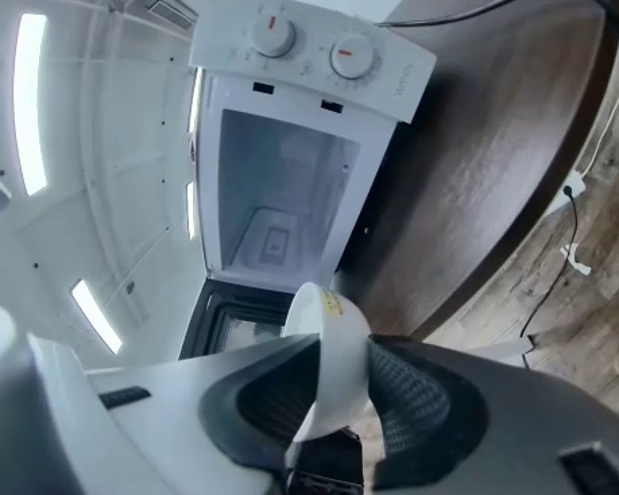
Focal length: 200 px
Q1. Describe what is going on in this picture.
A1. A gripper holds a white bowl with yellow markings near a white microwave whose door is open. The microwave stands on a dark brown table in a room with white walls or ceiling and bright strip lights. Cables and a power strip can be seen by the wood-look floor.

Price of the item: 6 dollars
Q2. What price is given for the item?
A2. 6 dollars

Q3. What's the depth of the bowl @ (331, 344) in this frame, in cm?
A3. 10.0 centimeters

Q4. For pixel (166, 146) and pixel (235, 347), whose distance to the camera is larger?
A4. pixel (166, 146)

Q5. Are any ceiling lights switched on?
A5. Yes, several long ceiling lights are lit.

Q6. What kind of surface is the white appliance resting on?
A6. A dark brown, wood-look tabletop

